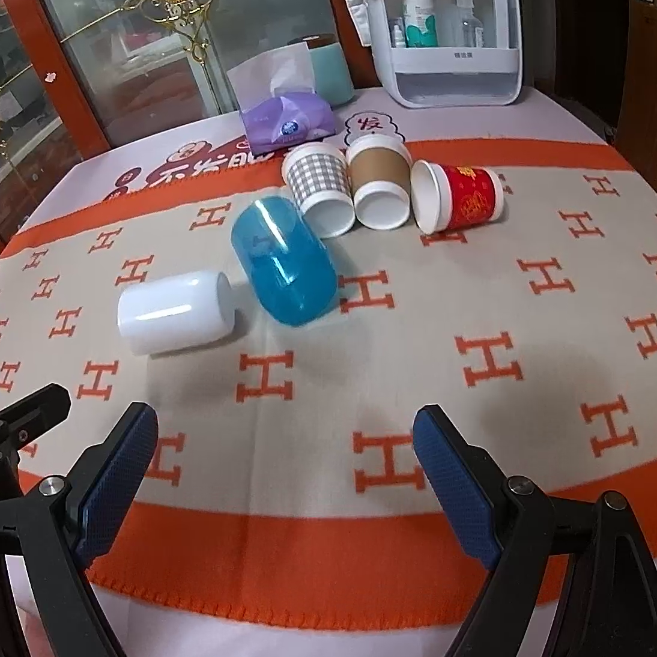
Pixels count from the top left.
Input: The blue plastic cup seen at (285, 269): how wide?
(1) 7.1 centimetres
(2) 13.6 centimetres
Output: (1) 7.1 centimetres
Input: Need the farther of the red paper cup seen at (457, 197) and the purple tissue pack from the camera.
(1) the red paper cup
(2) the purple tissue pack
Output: (2) the purple tissue pack
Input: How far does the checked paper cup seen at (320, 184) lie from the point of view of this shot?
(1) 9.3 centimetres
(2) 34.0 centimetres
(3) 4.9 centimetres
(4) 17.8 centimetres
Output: (2) 34.0 centimetres
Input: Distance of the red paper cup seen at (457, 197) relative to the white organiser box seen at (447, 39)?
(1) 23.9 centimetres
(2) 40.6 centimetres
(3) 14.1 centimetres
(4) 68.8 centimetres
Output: (2) 40.6 centimetres
